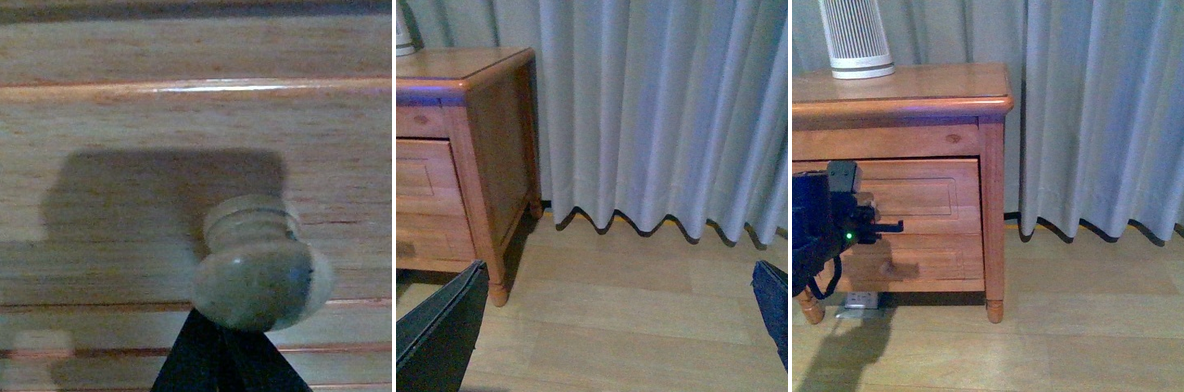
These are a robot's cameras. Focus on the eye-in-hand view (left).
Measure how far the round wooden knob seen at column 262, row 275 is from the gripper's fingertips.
Roughly 32 millimetres.

